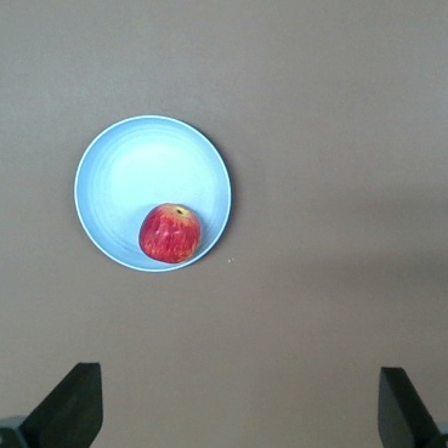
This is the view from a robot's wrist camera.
When it comes to actual width, the wider of the blue plate at x=147, y=162 and the apple at x=168, y=238 is the blue plate.
Vertical direction in the photo, the apple at x=168, y=238 to the blue plate at x=147, y=162: up.
